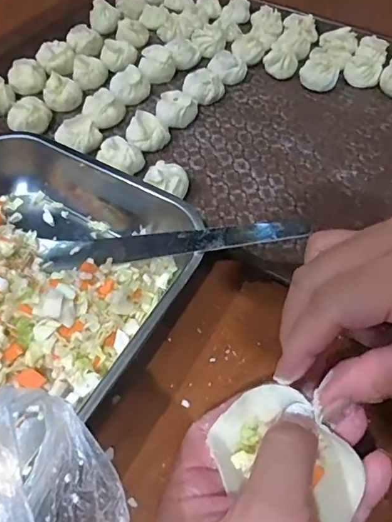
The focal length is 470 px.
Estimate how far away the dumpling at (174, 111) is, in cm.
38.5
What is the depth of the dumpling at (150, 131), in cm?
36.5
